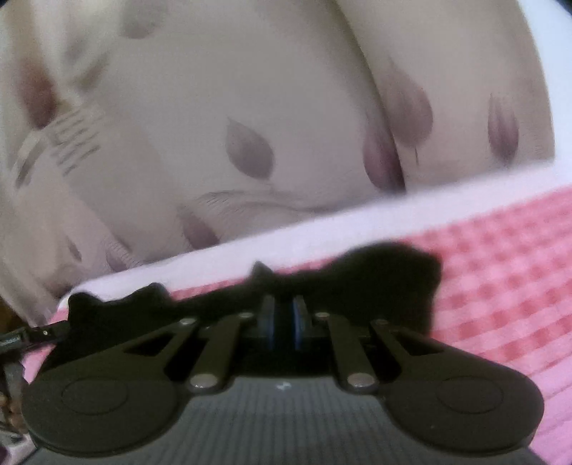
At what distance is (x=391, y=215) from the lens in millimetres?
278

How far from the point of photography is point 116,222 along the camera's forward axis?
0.370m

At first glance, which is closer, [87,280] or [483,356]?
[483,356]

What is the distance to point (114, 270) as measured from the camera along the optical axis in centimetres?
49.9

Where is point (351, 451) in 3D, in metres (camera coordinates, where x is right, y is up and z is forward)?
(0.012, -0.038, 0.034)

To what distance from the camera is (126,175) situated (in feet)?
1.085

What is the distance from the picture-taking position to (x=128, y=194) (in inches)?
13.61

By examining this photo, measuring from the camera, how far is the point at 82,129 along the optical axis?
27.4 centimetres

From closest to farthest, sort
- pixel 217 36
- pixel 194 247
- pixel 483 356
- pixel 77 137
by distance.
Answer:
pixel 483 356, pixel 217 36, pixel 77 137, pixel 194 247

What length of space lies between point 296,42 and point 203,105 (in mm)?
127

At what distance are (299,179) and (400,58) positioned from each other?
183mm

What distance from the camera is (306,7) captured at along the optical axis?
0.619 ft

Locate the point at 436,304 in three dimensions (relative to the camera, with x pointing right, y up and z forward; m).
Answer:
(0.114, -0.051, 0.171)

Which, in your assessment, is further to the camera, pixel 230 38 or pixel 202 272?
pixel 202 272

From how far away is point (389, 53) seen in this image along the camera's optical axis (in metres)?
0.174

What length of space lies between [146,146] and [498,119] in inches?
17.63

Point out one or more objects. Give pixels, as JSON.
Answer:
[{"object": "garment", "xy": [386, 275]}]

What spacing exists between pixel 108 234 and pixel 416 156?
1.687ft
